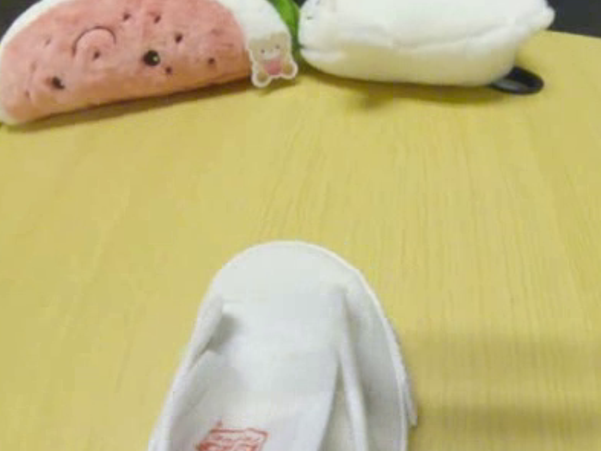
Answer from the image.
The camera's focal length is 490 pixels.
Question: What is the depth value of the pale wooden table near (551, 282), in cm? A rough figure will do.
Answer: 22

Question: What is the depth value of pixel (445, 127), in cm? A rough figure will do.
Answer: 34

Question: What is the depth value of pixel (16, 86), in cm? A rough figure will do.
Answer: 38

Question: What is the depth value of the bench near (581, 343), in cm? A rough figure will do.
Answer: 19

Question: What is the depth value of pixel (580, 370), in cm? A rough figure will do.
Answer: 18

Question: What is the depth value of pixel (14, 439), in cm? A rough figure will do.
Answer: 19

